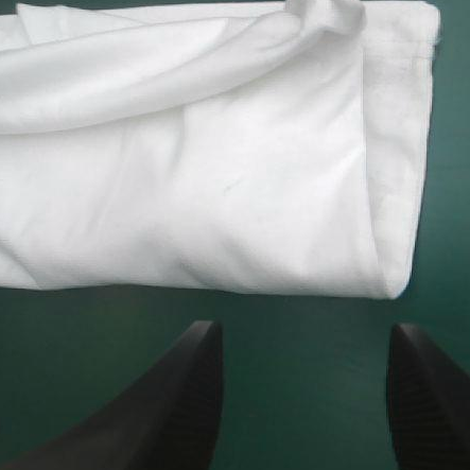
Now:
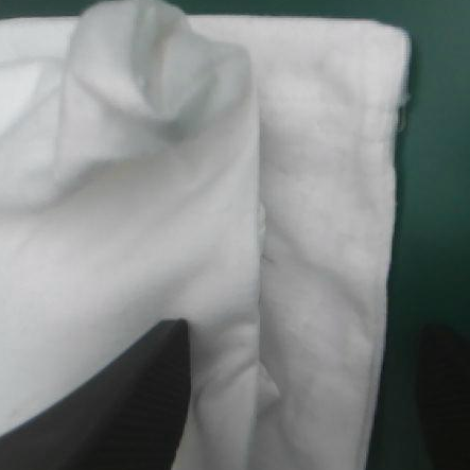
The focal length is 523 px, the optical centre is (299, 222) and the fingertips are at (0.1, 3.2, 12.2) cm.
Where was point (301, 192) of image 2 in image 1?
[377, 94]
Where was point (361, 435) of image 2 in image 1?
[412, 224]
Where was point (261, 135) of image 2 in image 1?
[363, 56]
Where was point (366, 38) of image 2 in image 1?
[421, 9]
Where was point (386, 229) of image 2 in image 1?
[427, 109]
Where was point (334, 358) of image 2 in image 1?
[394, 187]
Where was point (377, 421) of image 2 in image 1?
[419, 220]
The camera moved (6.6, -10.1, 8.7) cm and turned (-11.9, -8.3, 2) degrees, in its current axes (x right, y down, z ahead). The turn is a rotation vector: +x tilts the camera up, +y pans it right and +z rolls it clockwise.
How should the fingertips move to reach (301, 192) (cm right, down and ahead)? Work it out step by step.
Same point in image 1: (377, 94)
Lens distortion: small
With the camera's turn undone = (377, 94) rotated by (11.9, 8.3, -2) degrees = (459, -41)
Parallax in y = -41 - 192 = -233 px
Pixels from centre = -41 - 222 = -263 px
Depth = (focal length * move down - pixels from centre * move ahead) / parallax = (523 * (-10.1) - (-263) * 8.7) / (-233) = (-5282.3 - (-2288.1)) / (-233) = -2994.2 / (-233) = 12.9 cm
Right of the camera = (x - centre x) * depth / focal length = (301 - 299) * 12.9 / 523 = 0.0 cm
Down from the camera = (y - centre y) * depth / focal length = (192 - 222) * 12.9 / 523 = -0.7 cm
Offset = (right, down, depth) - fingertips = (0.0, -0.7, 12.9) - (0.1, 3.2, 12.2) = (-0.1, -3.9, 0.7) cm
Would the fingertips close on that exact spot? no
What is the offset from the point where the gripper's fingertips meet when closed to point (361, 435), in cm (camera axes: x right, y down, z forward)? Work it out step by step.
Same point in image 1: (412, 224)
Lens distortion: small
With the camera's turn undone = (412, 224) rotated by (11.9, 8.3, -2) degrees = (496, 106)
Parallax in y = 106 - 435 = -329 px
Pixels from centre = 106 - 222 = -116 px
Depth = (focal length * move down - pixels from centre * move ahead) / parallax = (523 * (-10.1) - (-116) * 8.7) / (-329) = (-5282.3 - (-1009.2)) / (-329) = -4273.1 / (-329) = 13.0 cm
Right of the camera = (x - centre x) * depth / focal length = (361 - 299) * 13.0 / 523 = 1.5 cm
Down from the camera = (y - centre y) * depth / focal length = (435 - 222) * 13.0 / 523 = 5.3 cm
Offset = (right, down, depth) - fingertips = (1.5, 5.3, 13.0) - (0.1, 3.2, 12.2) = (1.4, 2.1, 0.8) cm
Would the fingertips close on that exact spot? no
